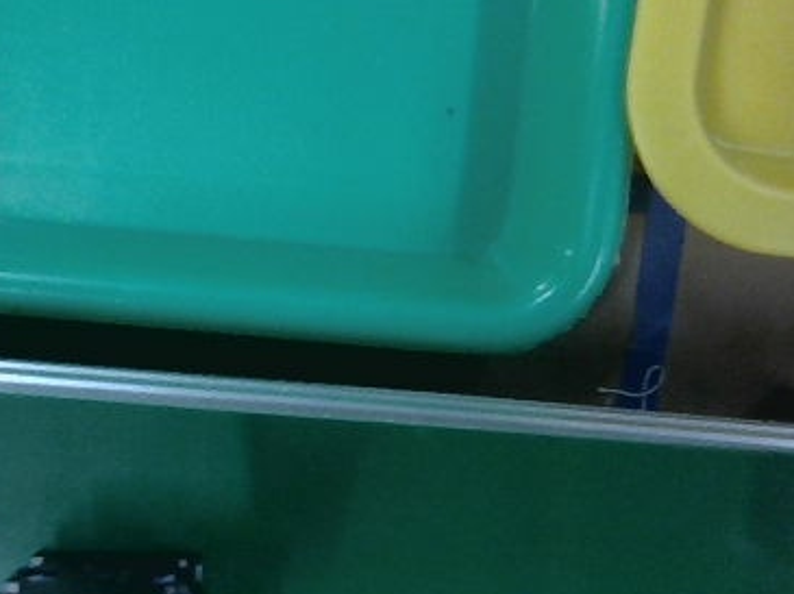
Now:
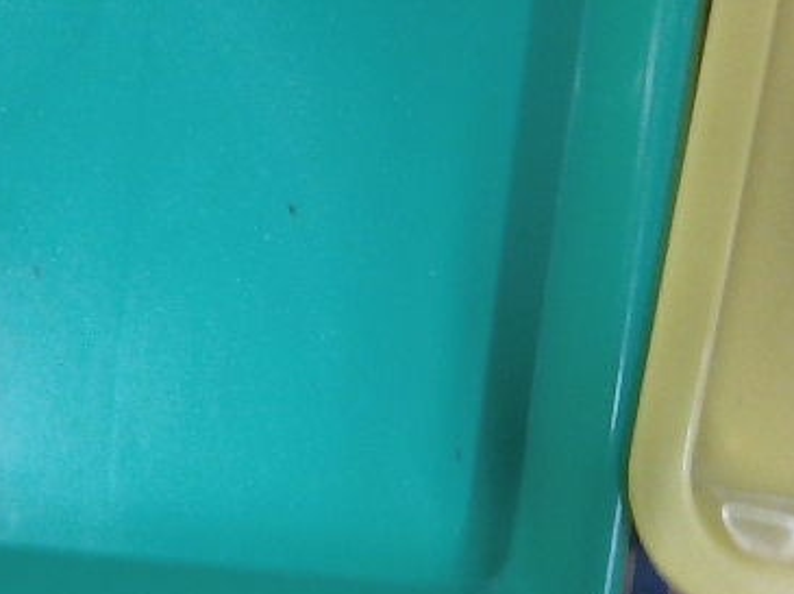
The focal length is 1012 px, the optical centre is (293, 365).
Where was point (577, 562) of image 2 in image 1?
[577, 197]
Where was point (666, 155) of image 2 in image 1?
out of view
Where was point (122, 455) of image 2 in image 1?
[99, 120]
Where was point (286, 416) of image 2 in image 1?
[267, 72]
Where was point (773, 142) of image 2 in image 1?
out of view
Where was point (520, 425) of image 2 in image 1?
[517, 74]
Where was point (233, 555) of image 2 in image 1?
[219, 225]
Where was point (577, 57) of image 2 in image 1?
out of view
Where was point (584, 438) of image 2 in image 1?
[581, 62]
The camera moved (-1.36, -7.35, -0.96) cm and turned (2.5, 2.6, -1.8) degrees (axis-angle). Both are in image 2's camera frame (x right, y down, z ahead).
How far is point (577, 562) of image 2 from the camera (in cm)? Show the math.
In image 1: (577, 197)
Lens distortion: small
With the camera's turn undone = (577, 197) rotated by (-2.5, -2.6, 1.8) degrees = (531, 252)
Shift in y = 252 - 562 = -310 px
Pixels from centre = 252 - 365 = -113 px
Depth = (focal length * move down - pixels from centre * move ahead) / shift = (1012 * (-7.35) - (-113) * (-0.96)) / (-310) = (-7438.2 - 108.48) / (-310) = -7546.68 / (-310) = 24.3 cm
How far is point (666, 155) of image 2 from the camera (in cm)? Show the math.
In image 1: out of view, so can't triangulate
Depth ~ 22.9 cm
